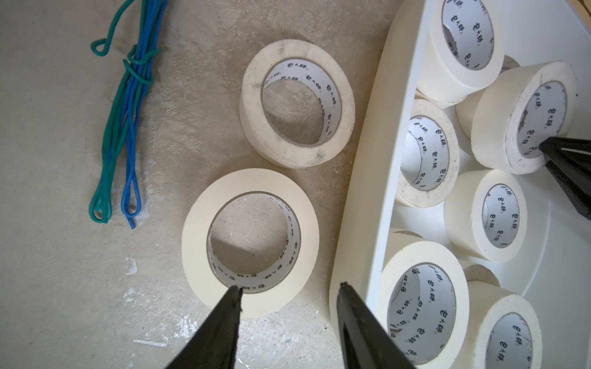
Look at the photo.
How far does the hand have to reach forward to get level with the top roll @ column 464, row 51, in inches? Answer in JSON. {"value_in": 9.0}
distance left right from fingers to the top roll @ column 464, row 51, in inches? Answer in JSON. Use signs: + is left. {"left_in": -8.3}
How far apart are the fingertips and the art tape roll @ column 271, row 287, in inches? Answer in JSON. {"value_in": 3.7}
